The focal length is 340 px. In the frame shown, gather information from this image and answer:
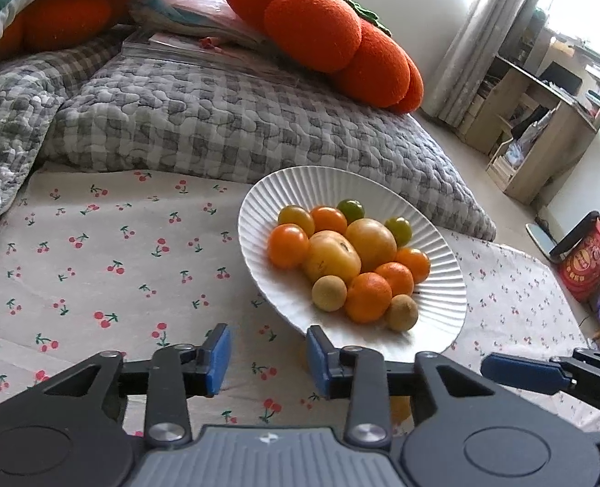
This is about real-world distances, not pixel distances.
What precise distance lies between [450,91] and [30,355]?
2.475 meters

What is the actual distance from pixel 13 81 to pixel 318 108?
1.153ft

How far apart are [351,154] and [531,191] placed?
196.9 centimetres

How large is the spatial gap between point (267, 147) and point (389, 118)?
0.223 metres

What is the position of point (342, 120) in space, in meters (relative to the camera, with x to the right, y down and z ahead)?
(0.053, -0.148, 0.391)

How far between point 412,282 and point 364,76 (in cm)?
29.1

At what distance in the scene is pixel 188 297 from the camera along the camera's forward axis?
0.239 metres

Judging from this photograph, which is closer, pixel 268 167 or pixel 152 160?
pixel 152 160

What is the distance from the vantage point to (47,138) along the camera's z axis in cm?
25.7

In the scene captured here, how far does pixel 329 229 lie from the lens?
28.8cm

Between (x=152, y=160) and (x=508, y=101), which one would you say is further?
(x=508, y=101)

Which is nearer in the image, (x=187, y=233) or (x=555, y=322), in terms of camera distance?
(x=187, y=233)

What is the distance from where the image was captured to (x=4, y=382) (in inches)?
5.49

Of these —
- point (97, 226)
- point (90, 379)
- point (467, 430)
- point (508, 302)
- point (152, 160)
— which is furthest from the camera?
point (508, 302)

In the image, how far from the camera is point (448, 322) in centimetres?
25.6

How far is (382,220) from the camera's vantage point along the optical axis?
34.2 cm

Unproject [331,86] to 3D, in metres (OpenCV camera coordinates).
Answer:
(0.050, -0.232, 0.467)

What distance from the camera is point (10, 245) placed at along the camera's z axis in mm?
202

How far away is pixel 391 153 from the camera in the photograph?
1.293ft

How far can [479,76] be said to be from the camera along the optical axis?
1.867 metres

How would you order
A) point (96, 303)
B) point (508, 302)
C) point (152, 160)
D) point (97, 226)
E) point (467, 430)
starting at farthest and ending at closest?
point (508, 302), point (152, 160), point (97, 226), point (96, 303), point (467, 430)

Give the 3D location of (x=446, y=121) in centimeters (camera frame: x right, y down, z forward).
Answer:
(104.6, -85.9, 214.9)

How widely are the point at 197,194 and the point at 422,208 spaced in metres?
0.271
